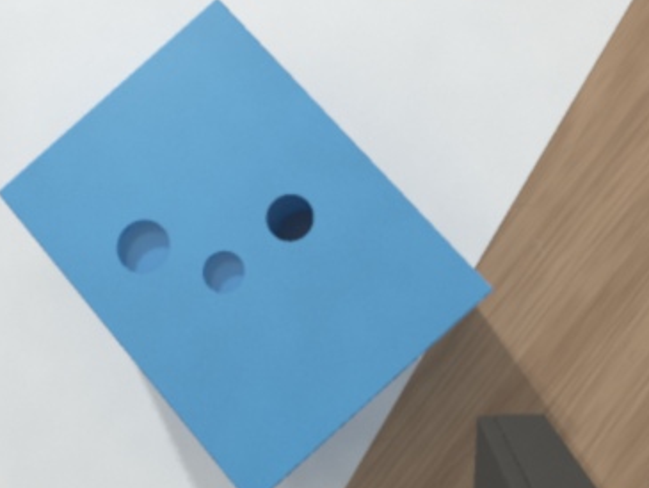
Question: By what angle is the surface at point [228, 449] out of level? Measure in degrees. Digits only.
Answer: 0

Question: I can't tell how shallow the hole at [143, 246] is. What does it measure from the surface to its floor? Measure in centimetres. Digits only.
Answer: 0.4

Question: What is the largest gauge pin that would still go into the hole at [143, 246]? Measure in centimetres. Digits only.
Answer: 1.3

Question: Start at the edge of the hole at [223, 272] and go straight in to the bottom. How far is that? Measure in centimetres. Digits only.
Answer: 0.3

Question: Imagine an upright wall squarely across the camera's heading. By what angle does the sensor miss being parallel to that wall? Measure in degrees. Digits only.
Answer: 80

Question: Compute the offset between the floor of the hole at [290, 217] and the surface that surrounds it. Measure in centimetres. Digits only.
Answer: 2.3

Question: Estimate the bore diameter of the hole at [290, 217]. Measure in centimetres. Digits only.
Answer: 1.2

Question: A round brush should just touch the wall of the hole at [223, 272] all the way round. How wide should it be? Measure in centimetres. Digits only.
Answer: 1.0

